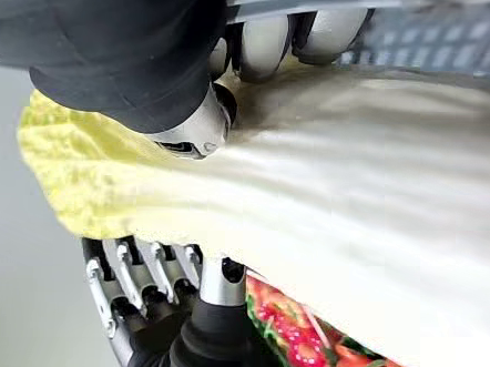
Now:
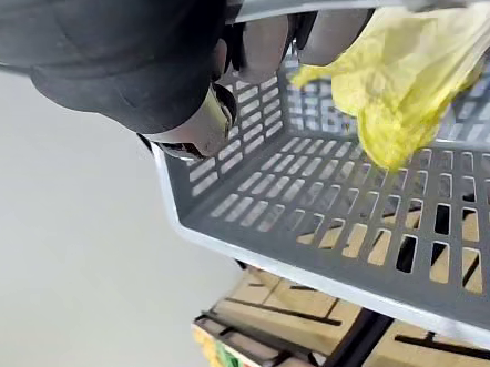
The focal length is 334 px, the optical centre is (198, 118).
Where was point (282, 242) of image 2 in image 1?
hidden
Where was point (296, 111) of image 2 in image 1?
hidden
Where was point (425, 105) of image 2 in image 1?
out of view
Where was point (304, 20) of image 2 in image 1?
on the gripper
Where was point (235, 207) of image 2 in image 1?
hidden
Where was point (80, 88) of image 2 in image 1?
on the gripper
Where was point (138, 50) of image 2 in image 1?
on the gripper
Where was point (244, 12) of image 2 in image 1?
on the gripper
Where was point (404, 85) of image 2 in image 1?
out of view
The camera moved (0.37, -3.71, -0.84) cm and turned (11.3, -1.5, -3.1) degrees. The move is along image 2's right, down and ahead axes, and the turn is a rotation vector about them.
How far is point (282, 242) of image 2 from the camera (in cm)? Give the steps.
In image 1: hidden, so can't triangulate
Estimated depth ≈ 27.5 cm
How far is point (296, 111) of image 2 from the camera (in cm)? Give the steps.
In image 1: hidden, so can't triangulate
Estimated depth ≈ 40.7 cm
